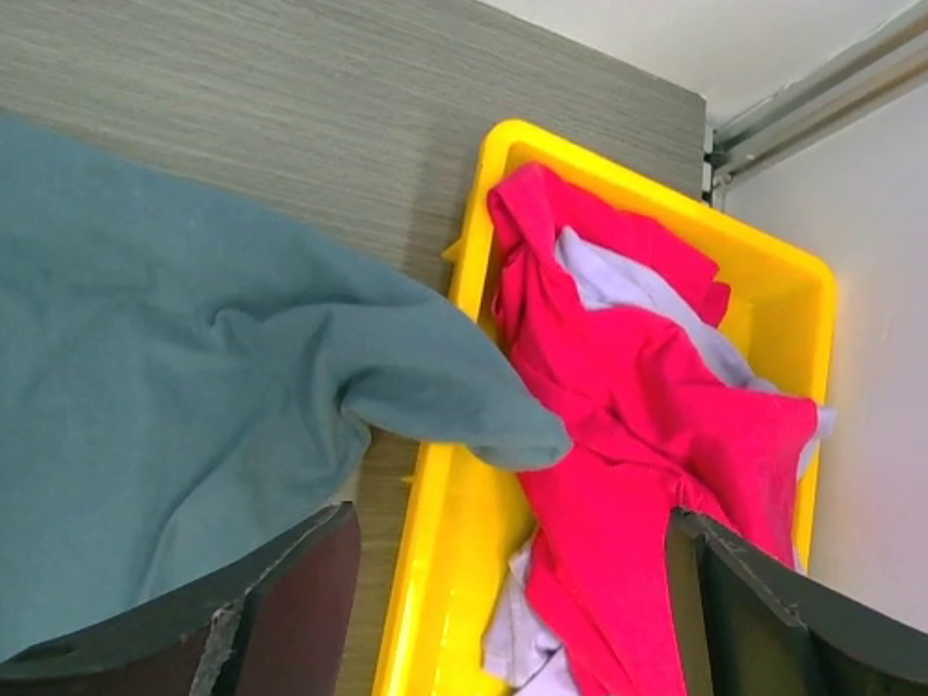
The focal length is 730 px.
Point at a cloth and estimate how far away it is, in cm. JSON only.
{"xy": [667, 437], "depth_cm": 36.5}
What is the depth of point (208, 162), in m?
0.355
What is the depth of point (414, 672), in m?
0.380
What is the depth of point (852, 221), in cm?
45.5
